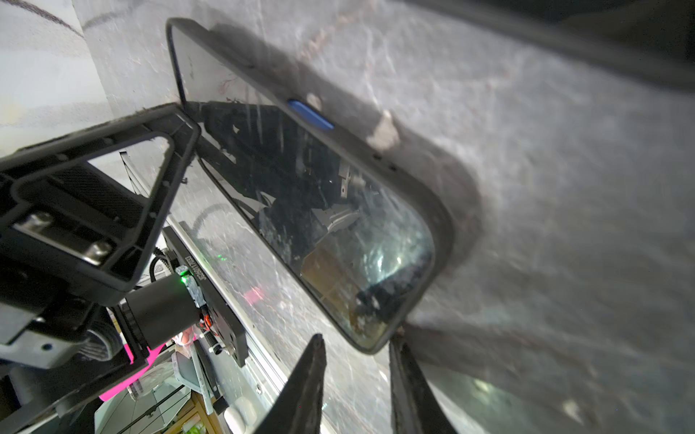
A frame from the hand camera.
[INFO] farther object (the surface at 291,156 | the surface at 107,41): surface at 107,41
[INFO] 3D distance between the surface at 269,384 and the surface at 278,353 (centimetres): 6.8
[INFO] the surface at 254,253 distance from lens (centimetres): 16.7
[INFO] viewer distance to the surface at 442,263 (centimetres): 6.3
[INFO] greater camera distance (the surface at 507,310, the surface at 278,353): surface at 278,353
[INFO] camera range to the surface at 269,384 (centimetres): 24.7
